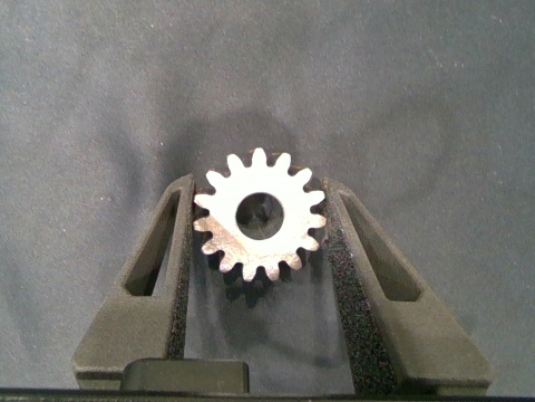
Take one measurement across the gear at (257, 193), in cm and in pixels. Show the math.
Actual span: about 3.8 cm
Endpoints: (256, 149), (261, 266)
Apparent span = sqrt((261 - 256)^2 + (266 - 149)^2) = 117 px
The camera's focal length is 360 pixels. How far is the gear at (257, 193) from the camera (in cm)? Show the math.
Distance from the camera = focal length * actual span / apparent span = 360 * 3.8 / 117 = 11.7 cm
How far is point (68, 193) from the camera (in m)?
0.138
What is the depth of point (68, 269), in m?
0.142
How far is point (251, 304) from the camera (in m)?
0.145
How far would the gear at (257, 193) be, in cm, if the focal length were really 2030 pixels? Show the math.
Distance from the camera = focal length * actual span / apparent span = 2030 * 3.8 / 117 = 65.9 cm
